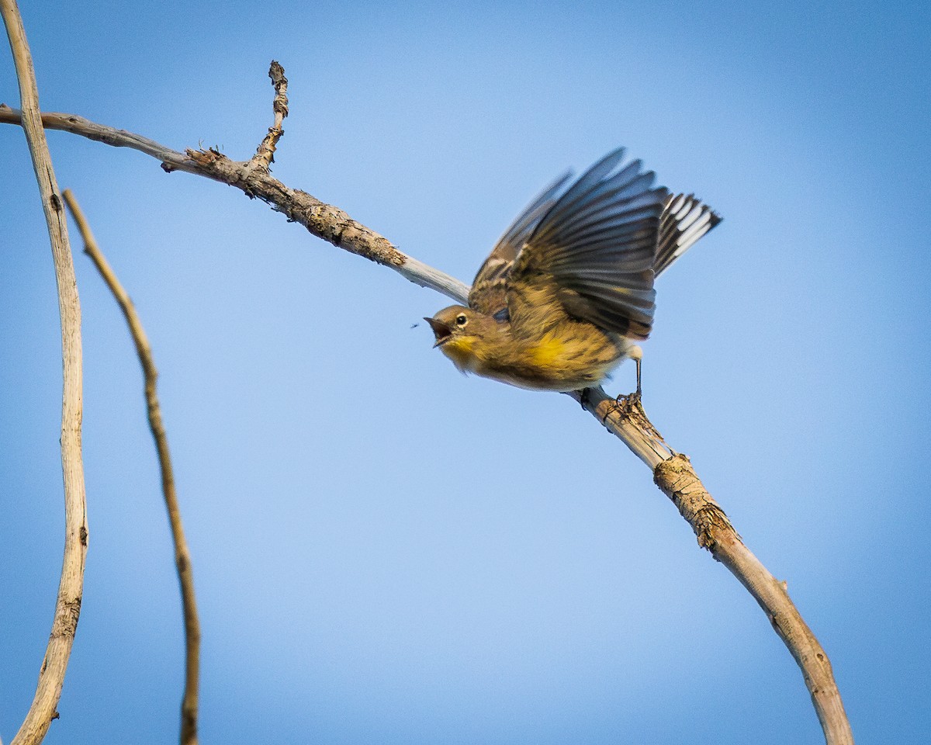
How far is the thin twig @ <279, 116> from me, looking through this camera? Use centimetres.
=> 45.0
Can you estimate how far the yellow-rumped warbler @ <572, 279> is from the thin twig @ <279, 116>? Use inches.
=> 4.4
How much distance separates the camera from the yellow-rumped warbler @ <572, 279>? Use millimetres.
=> 434
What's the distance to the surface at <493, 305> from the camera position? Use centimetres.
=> 44.7
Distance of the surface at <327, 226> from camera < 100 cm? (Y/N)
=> Y
